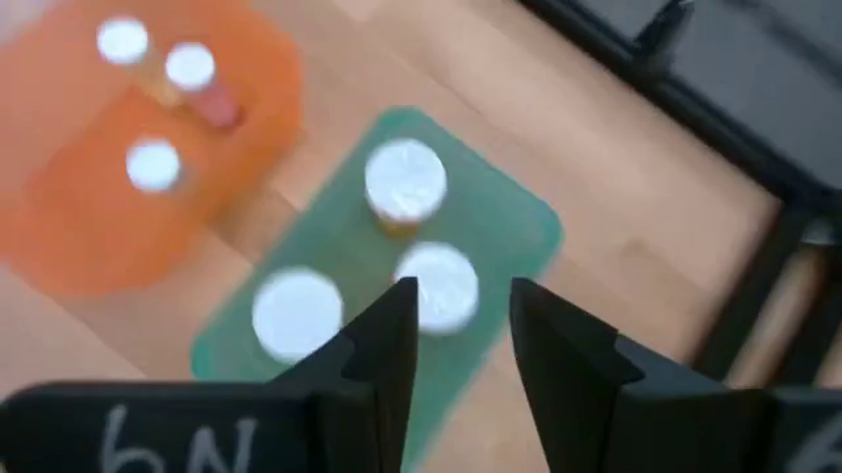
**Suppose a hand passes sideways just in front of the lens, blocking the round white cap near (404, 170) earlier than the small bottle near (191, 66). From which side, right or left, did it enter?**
right

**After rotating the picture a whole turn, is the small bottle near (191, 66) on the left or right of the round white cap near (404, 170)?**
left

